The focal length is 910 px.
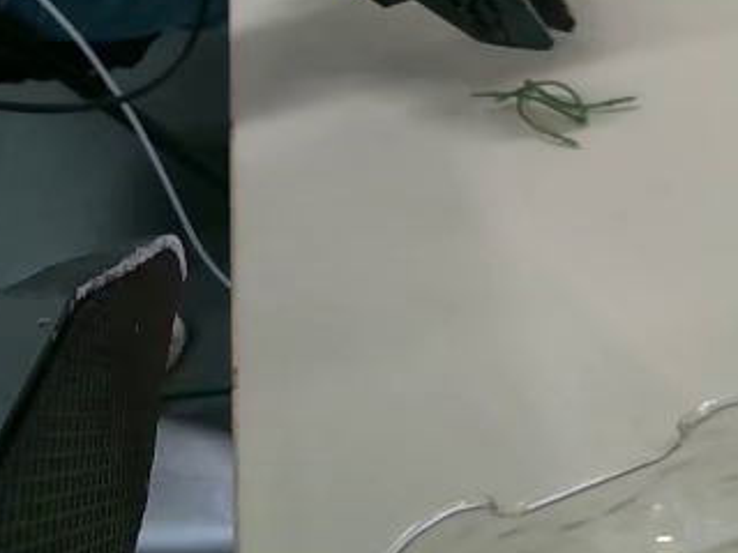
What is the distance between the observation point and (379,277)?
369 mm

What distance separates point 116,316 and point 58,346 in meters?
0.012

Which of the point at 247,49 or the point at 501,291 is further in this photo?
the point at 247,49

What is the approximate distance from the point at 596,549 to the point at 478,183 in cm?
15.8

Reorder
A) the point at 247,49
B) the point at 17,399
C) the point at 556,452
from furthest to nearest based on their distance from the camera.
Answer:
the point at 247,49
the point at 556,452
the point at 17,399

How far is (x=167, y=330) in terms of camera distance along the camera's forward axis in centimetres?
9.9

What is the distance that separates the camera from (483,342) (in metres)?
0.340

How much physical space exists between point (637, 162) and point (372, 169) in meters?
0.115

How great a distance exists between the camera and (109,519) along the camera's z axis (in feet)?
0.265

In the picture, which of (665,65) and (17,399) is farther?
(665,65)

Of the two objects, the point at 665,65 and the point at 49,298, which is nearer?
the point at 49,298

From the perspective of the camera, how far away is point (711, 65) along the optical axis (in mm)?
386

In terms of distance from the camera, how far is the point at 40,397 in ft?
0.223

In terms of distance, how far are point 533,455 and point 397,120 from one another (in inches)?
6.77

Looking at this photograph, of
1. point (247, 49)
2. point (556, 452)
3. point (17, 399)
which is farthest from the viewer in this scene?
point (247, 49)

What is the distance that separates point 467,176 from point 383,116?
0.056 m

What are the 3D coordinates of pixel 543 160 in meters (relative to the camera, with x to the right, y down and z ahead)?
(0.074, -0.050, 0.380)

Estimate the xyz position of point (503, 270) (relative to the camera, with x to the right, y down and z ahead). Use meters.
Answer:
(0.053, -0.003, 0.356)

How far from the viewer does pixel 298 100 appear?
0.435 meters

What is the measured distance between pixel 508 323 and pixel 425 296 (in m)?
0.036

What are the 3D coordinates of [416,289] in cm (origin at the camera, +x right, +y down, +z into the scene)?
(1.9, 0.5, 36.2)

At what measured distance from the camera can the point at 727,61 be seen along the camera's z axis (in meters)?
0.384

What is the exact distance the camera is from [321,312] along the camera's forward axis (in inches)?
14.50
